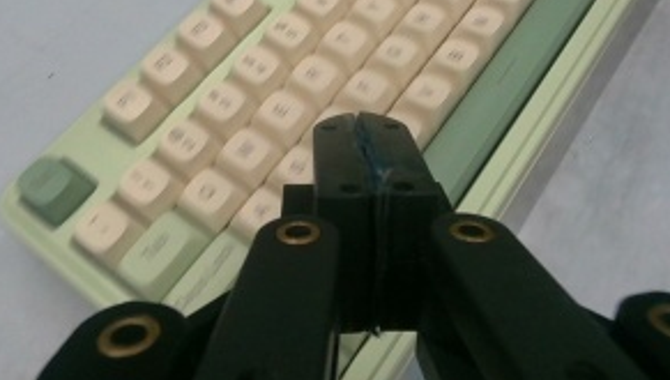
Input: Please tell me the depth of the keyboard at (325, 61) as seen from the camera. Use millimeters. No need to be exact.
Output: Around 179 mm.
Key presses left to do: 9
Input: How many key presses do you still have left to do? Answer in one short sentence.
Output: I have 9 key presses left to do.
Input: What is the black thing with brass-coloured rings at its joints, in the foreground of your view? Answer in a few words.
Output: Your gripper
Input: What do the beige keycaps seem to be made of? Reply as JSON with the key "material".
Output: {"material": "plastic"}
Input: Calculate the distance from the spot at (420, 61) to the keyboard at (325, 61). Use millimeters. No need to be exact.
Output: Around 34 mm.
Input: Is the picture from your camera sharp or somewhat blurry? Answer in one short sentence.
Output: The picture is somewhat blurry, and the legends on the keys are hard to read.
Input: The spot at (390, 19) is how far from the camera in millimeters? No need to be exact.
Output: Around 188 mm.
